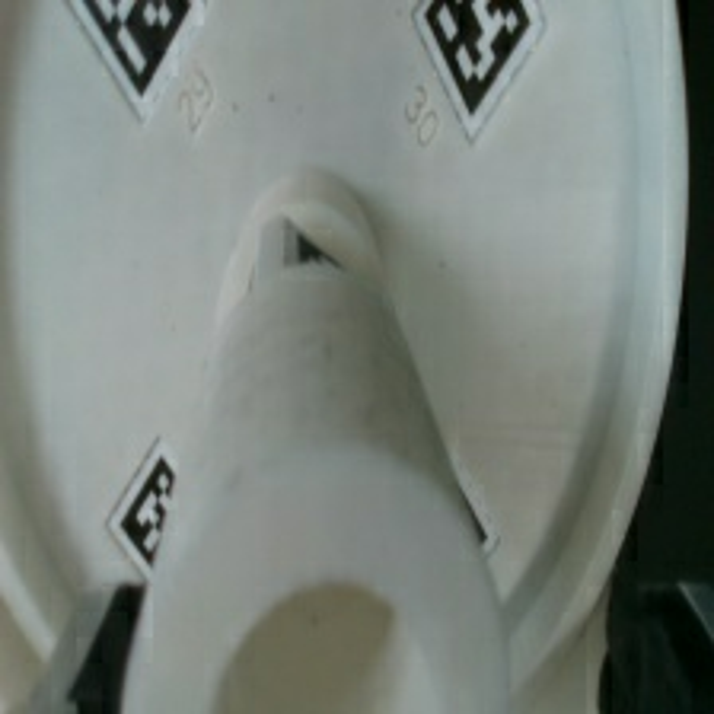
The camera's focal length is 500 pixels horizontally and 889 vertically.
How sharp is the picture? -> Rather soft and blurry
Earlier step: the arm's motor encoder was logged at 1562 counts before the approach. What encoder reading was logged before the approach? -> 1562 counts
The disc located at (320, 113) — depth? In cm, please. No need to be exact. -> It's about 14 cm away.
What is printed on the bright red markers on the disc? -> The markers aren't red; they are black and white with blocky square patterns.
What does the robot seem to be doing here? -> Possibly handling a white tube over a marked disc
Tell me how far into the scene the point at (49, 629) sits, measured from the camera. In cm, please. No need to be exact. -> Looks like 15 cm.
